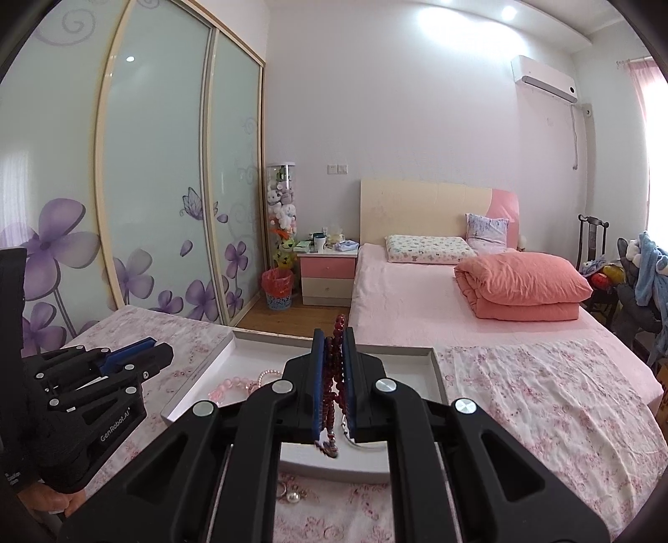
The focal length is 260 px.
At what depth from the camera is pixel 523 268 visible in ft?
3.192

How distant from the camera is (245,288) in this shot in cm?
199.6

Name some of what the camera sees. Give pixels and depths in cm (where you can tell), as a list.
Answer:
- tray (413,352): 35.8 cm
- bed (418,288): 135.1 cm
- nightstand (328,274): 200.3 cm
- dark red bead necklace (333,389)

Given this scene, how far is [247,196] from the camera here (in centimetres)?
195.1

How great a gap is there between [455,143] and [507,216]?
789 millimetres

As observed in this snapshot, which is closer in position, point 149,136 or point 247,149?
point 149,136

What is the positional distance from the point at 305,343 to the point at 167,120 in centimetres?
134.7

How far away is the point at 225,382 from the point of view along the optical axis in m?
0.311

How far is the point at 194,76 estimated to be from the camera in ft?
3.425

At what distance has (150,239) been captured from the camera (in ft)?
3.304

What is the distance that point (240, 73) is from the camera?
1.490 m

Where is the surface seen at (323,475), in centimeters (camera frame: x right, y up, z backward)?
(-1.0, -19.4, -18.8)

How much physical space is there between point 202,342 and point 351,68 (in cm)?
238.0

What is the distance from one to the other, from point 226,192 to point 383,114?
1433mm

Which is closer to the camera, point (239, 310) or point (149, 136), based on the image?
point (149, 136)

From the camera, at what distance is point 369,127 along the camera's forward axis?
1.926 meters

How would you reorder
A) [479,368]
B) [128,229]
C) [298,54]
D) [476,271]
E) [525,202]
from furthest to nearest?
[525,202] > [298,54] > [476,271] > [128,229] > [479,368]

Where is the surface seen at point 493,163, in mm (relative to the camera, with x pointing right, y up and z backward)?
(1432, 966, -1840)
